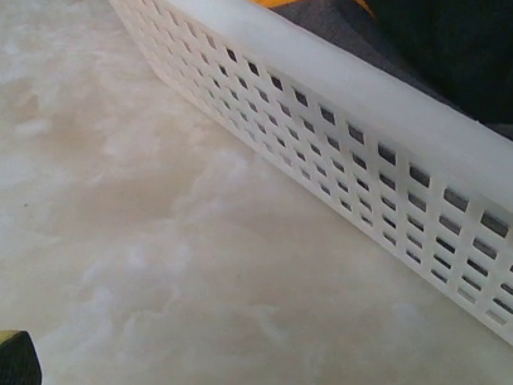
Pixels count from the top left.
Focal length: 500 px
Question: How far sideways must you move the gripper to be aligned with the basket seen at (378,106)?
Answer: right 2.0 centimetres

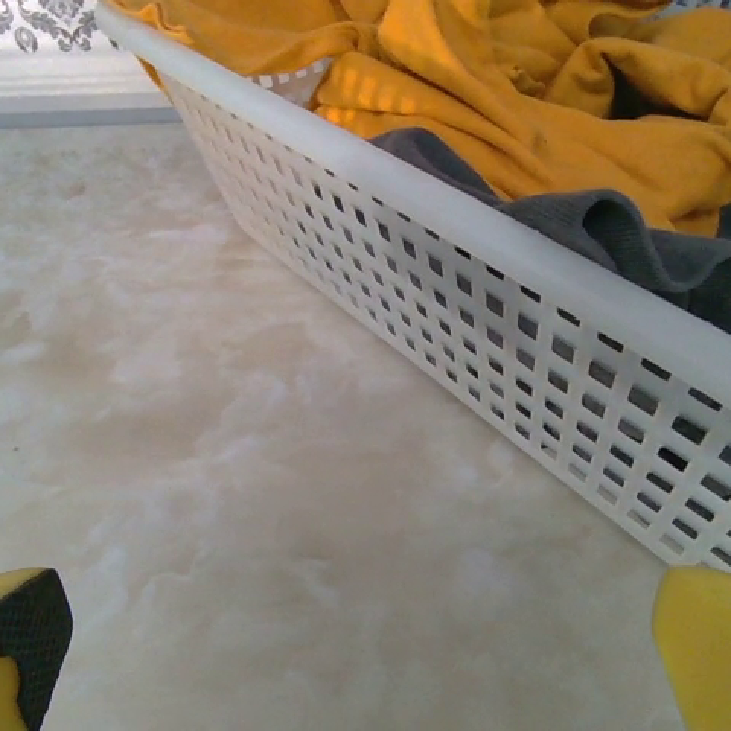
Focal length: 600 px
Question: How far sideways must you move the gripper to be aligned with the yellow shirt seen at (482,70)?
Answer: right 4.1 centimetres

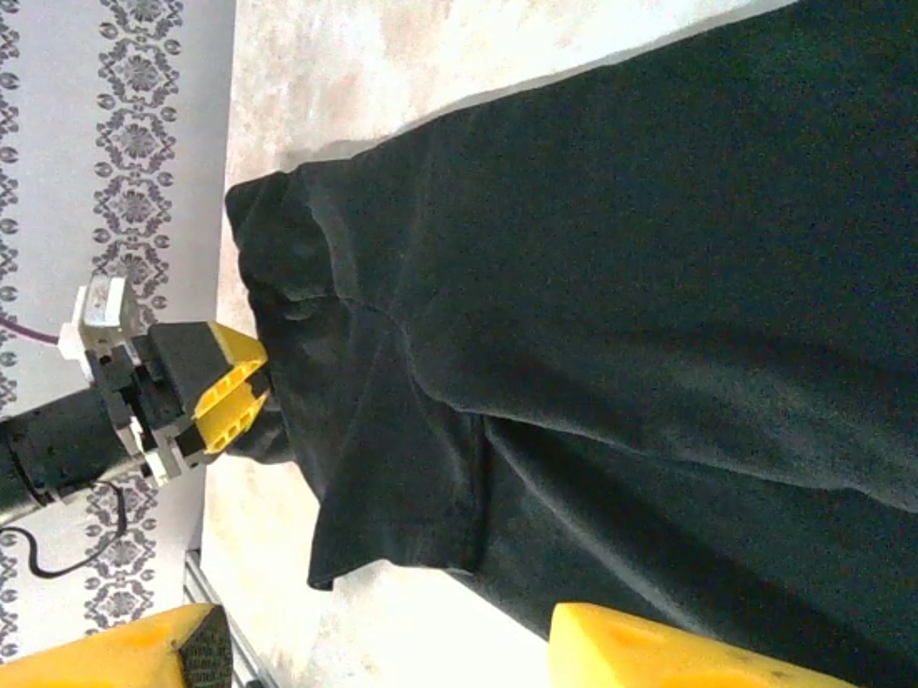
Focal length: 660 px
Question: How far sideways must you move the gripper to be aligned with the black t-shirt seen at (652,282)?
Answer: right 9.1 centimetres

